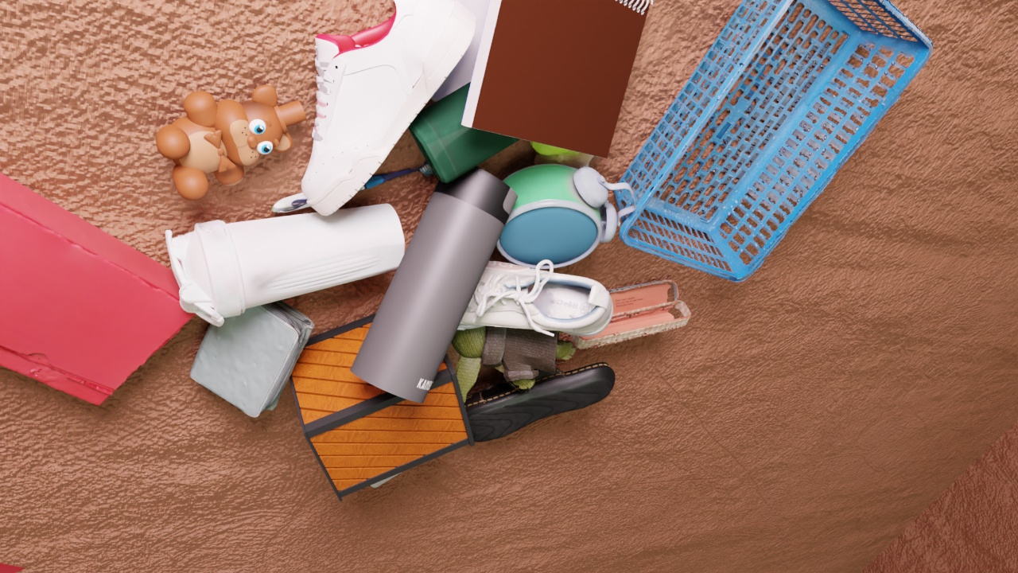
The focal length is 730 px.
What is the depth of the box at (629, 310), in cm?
102.0
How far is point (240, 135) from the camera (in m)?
0.619
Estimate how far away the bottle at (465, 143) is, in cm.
70.3
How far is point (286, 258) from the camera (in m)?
0.684
